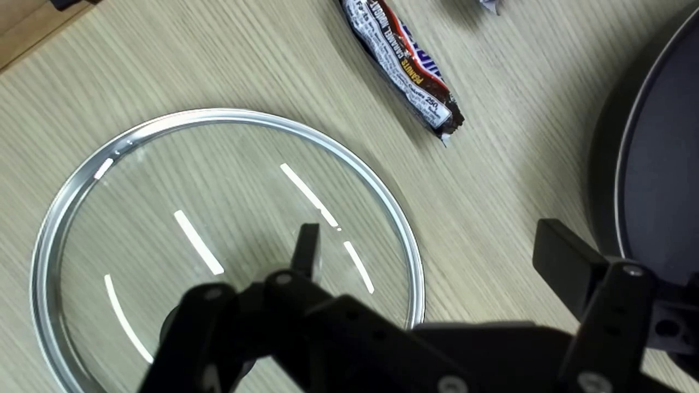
The camera is separated from point x=430, y=374 by 7.1 cm.
The camera sees point x=24, y=89 at a depth of 27.2 cm.
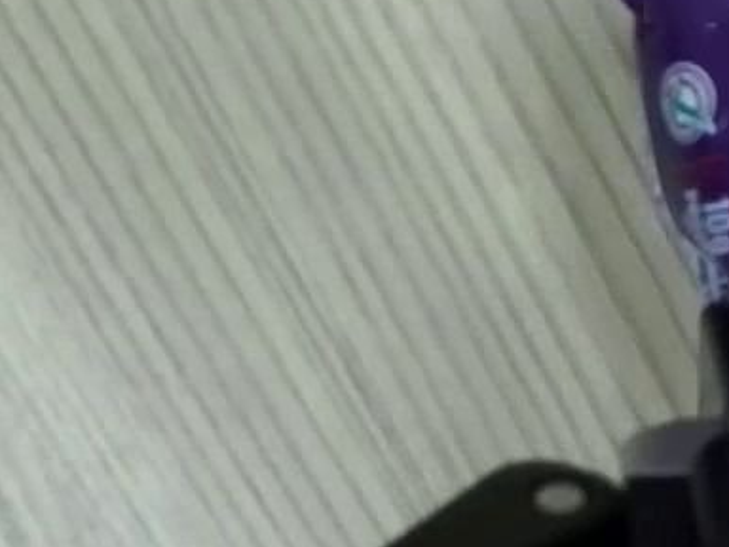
The camera is separated from point x=295, y=466 by 22.2 cm.
The camera sees point x=12, y=19 at a depth of 21.5 cm.
